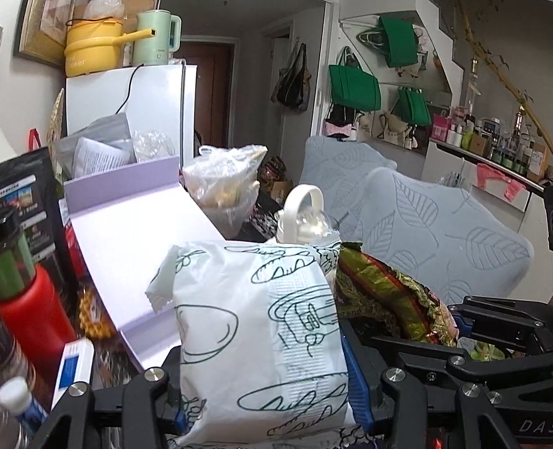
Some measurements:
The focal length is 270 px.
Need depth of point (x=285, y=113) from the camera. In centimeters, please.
It's 247.1 centimeters away.

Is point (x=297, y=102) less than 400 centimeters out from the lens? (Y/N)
Y.

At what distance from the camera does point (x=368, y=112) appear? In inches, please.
The depth is 80.1 inches.

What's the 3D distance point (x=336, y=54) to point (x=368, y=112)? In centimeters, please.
Roughly 56.0 centimeters in a straight line.

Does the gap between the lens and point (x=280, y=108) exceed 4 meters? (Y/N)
N.

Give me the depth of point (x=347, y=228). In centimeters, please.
Roughly 71.5 centimeters from the viewpoint.

